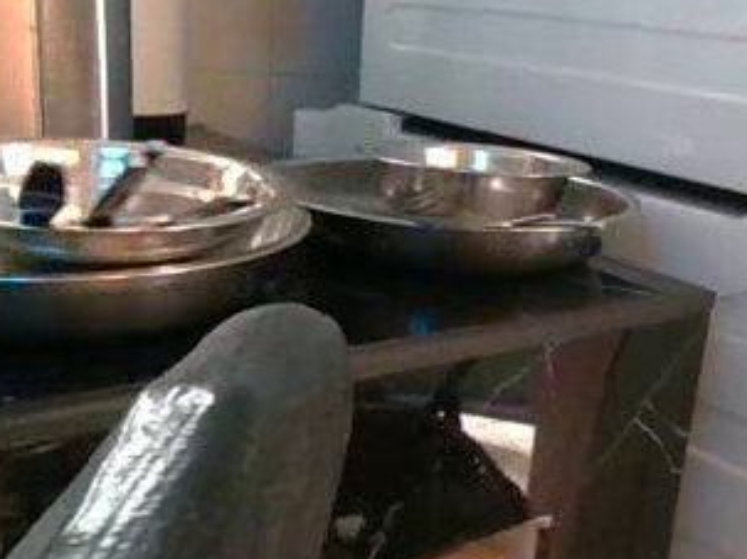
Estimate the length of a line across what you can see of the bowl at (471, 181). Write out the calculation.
True size ~ 9.9 cm
Opposite edges: (381, 173), (563, 191)
Apparent size = sqrt((563 - 381)**2 + (191 - 173)**2) = 183 px
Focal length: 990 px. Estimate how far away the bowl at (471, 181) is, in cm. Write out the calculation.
Depth = focal length * true size / apparent size = 990 * 9.9 / 183 = 53.6 cm
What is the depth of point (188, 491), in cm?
6.2
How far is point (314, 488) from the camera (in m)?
0.079
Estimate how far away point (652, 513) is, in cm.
48.2
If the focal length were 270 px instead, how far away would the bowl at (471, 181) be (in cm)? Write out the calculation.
Depth = focal length * true size / apparent size = 270 * 9.9 / 183 = 14.6 cm
